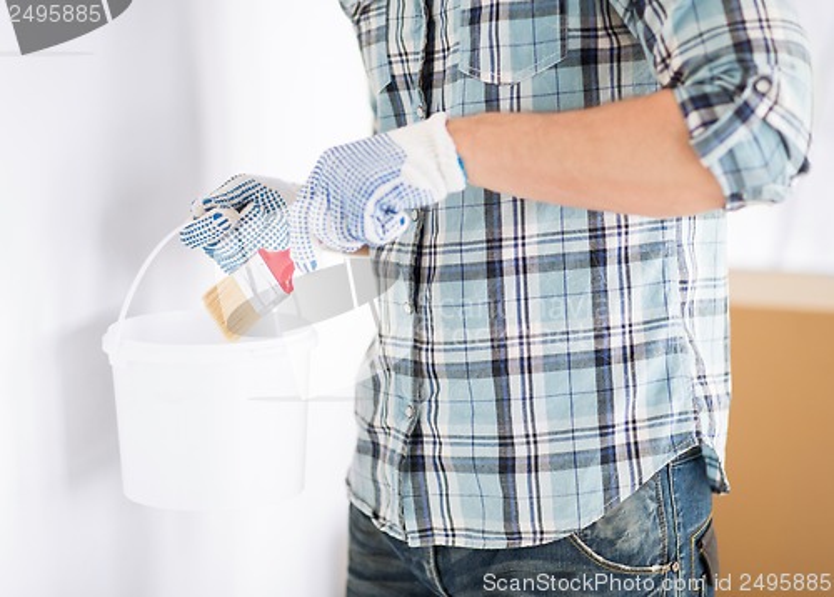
The depth of the paintbrush is 150 cm.
The 3D distance between the white paint bucket at (207, 409) and the paintbrush at (251, 292) comes to 14 cm.
distance from the bucket rim at (200, 349) to the work glove at (372, 189) is roughly 27 cm
The camera is separated from the work glove at (372, 189) by 127 cm.
The bucket rim is at a depth of 140 cm.
